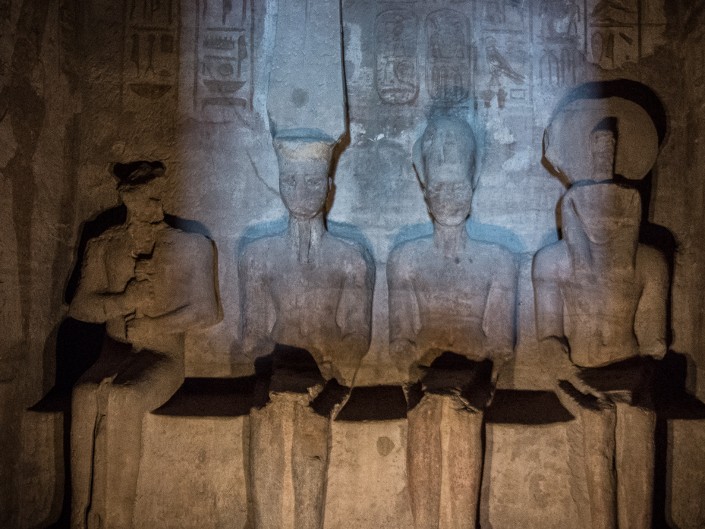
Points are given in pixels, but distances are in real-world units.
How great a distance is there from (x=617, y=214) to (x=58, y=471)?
394 centimetres

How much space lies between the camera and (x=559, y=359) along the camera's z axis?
3502mm

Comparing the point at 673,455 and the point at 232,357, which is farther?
the point at 232,357

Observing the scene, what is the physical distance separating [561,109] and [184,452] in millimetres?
3509

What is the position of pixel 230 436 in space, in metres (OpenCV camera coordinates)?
(-0.73, 1.04, 3.42)

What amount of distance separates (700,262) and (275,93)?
324 centimetres

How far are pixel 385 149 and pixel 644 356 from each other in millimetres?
2357

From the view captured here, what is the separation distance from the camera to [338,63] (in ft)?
12.9

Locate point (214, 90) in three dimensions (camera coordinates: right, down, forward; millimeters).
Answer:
(-1023, -1306, 4316)

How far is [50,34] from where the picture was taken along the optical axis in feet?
13.3

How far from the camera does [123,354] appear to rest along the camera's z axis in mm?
3728

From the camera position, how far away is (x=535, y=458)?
10.9ft

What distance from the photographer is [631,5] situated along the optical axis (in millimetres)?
4088

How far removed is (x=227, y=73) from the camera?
431cm

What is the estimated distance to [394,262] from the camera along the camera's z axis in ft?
12.6

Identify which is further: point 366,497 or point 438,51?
point 438,51

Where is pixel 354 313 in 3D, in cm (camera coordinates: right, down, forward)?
(2, 34, 377)

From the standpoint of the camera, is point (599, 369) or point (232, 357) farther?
point (232, 357)

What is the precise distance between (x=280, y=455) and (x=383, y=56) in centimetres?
294

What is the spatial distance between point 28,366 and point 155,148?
68.4 inches

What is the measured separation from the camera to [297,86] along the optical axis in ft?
12.8
